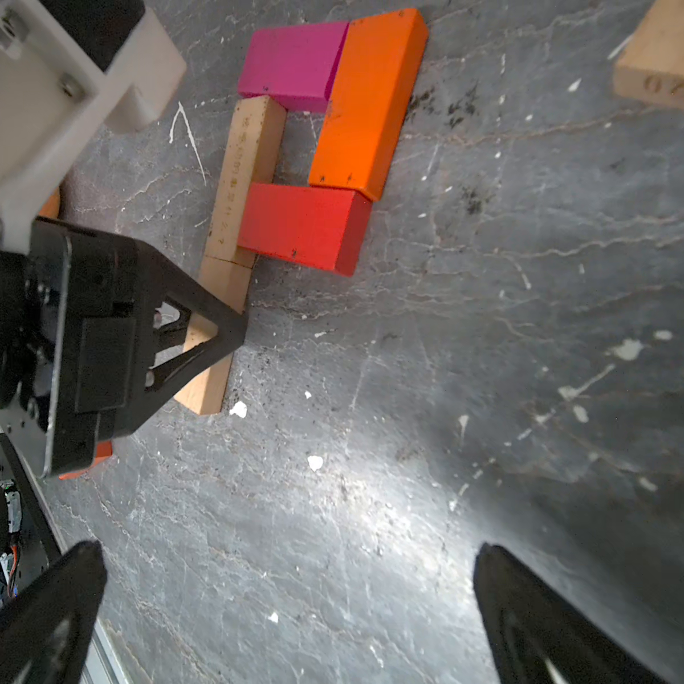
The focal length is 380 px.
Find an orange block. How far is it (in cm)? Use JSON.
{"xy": [385, 41], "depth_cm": 14.2}
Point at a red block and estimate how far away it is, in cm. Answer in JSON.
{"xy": [305, 226], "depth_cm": 16.0}
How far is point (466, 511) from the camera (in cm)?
12.8
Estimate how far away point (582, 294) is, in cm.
11.2
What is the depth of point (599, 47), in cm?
11.3
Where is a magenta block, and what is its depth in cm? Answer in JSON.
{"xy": [289, 69], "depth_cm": 17.1}
